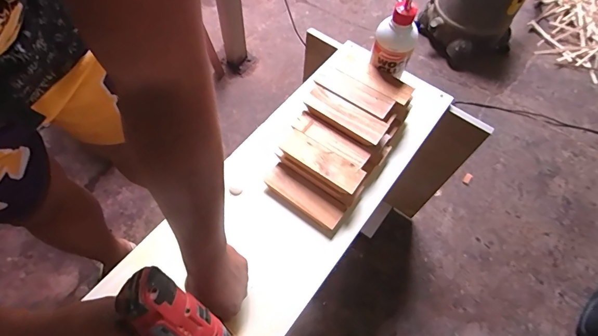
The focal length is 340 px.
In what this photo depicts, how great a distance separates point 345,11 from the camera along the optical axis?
5.200ft

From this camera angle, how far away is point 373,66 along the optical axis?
620mm

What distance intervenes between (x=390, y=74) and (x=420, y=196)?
515mm

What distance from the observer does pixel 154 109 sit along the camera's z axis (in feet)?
0.90

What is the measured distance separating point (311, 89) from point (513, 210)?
90.6cm

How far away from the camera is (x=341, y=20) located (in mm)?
1563

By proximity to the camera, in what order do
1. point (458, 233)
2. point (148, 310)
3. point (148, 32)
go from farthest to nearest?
1. point (458, 233)
2. point (148, 310)
3. point (148, 32)

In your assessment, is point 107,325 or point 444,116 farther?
point 444,116

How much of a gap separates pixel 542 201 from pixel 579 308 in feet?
1.09

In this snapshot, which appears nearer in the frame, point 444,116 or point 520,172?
point 444,116

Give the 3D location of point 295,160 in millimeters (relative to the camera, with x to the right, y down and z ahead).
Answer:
(-6, -12, 561)

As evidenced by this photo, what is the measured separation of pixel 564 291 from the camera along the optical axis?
1005 mm

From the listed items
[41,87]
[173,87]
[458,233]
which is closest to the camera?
[173,87]

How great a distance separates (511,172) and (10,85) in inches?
53.01

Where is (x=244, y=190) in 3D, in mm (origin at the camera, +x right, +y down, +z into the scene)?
(-94, 39, 582)

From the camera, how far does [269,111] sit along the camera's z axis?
1.33 metres

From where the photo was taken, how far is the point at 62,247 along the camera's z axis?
2.481 ft

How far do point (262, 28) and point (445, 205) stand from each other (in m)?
1.11

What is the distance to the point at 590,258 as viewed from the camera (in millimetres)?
1048

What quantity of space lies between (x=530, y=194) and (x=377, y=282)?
61.7cm

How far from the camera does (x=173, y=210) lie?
36.7 cm

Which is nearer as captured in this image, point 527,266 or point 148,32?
point 148,32

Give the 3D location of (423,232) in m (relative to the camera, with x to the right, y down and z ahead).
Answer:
(0.399, 0.207, 1.081)
